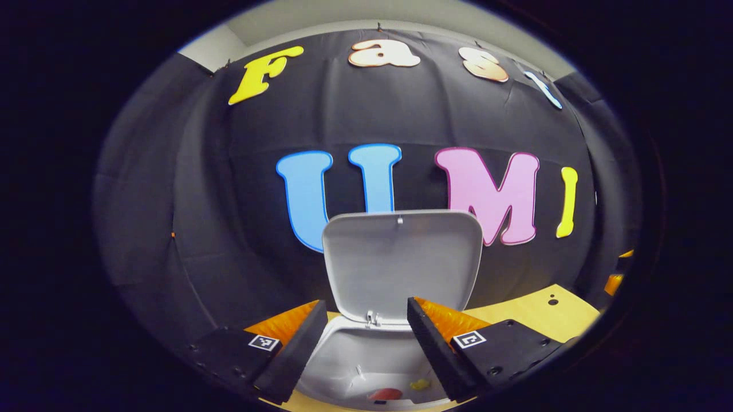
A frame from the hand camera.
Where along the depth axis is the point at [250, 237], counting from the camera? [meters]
About 0.493 m
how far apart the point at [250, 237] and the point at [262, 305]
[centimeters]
About 33.7 cm
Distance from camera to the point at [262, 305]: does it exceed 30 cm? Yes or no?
Yes
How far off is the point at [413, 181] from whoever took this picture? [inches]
About 16.6 in
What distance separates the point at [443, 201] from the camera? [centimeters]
About 42.5 cm
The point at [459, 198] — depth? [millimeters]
About 414 mm
